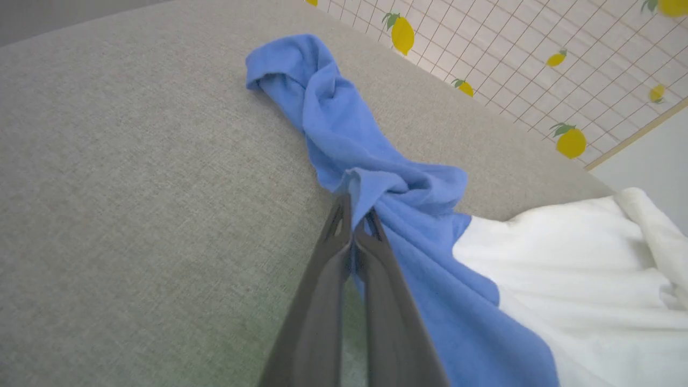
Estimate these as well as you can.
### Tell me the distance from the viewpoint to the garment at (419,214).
The garment at (419,214) sits about 146 millimeters away.

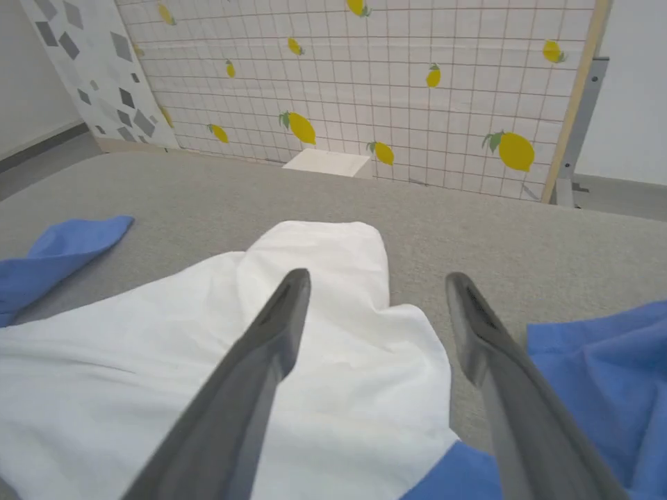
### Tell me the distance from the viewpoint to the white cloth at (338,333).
The white cloth at (338,333) sits about 235 millimeters away.

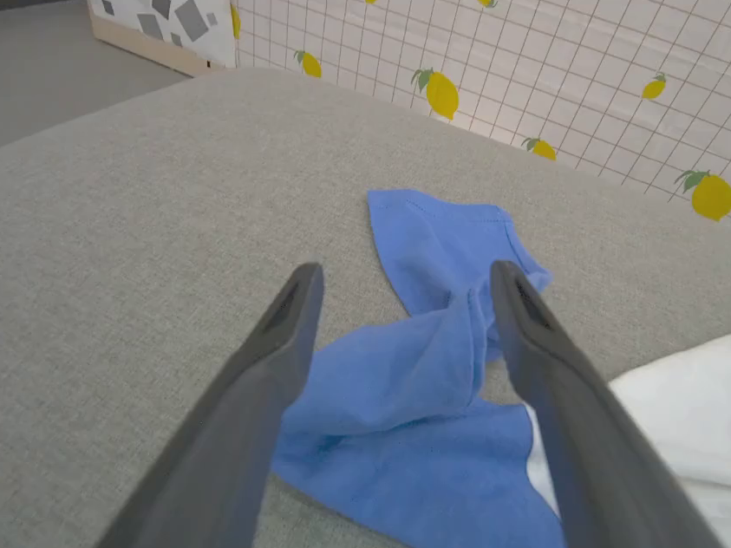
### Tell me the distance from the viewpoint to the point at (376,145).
The point at (376,145) sits about 366 millimeters away.

